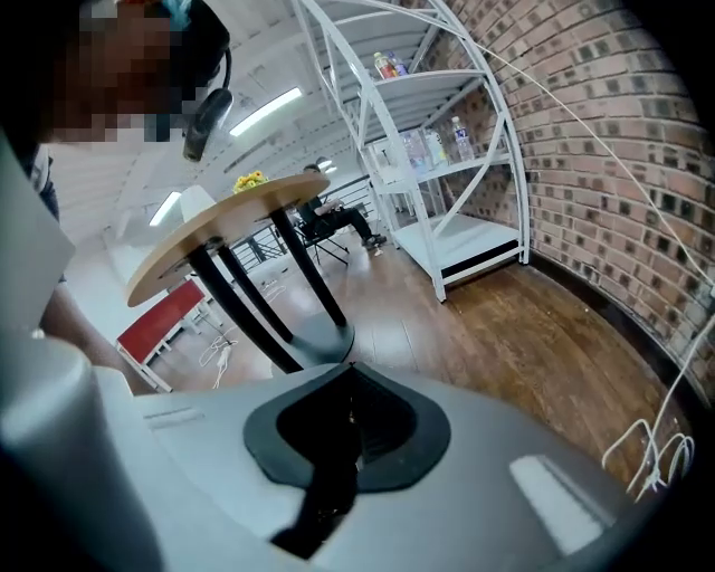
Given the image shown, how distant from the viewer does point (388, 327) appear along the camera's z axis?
30.89 inches

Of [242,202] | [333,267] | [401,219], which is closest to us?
[242,202]

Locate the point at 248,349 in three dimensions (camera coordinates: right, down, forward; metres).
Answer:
(-0.786, 0.470, 1.046)

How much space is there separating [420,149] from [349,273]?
1.110 meters

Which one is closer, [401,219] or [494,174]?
[494,174]

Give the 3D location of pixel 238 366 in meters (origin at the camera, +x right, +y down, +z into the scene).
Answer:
(-0.786, 0.548, 0.910)

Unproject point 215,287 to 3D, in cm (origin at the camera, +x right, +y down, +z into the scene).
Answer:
(-45.1, 1.3, 44.1)

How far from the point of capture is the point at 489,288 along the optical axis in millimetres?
688

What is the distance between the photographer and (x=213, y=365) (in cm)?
101.4

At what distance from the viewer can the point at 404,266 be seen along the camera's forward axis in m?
1.203

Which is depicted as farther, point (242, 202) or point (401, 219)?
point (401, 219)

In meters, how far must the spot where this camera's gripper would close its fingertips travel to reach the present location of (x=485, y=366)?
0.583

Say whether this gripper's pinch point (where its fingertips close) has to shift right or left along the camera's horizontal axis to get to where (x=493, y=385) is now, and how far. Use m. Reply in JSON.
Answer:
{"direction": "right", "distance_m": 0.414}

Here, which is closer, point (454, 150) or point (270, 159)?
point (454, 150)

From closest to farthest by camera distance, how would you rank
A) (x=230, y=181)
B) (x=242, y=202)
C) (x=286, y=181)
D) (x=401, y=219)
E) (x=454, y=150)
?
(x=242, y=202) < (x=286, y=181) < (x=454, y=150) < (x=401, y=219) < (x=230, y=181)

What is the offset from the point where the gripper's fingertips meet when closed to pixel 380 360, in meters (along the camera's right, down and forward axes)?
(0.097, 0.261, 0.549)

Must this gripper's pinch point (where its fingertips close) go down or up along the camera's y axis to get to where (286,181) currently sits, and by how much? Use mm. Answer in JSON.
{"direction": "up", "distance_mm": 269}

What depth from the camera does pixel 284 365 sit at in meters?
0.622

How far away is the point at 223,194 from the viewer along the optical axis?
3.321 meters

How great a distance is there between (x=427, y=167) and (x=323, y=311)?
3.277ft

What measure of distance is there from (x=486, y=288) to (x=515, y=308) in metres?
0.179

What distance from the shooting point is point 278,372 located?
767 millimetres

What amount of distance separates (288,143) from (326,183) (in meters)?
4.005

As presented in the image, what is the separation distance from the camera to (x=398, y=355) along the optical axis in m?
0.639

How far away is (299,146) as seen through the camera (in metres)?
3.239

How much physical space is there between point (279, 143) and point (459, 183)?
3782 millimetres

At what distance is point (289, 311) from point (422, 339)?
3.474ft
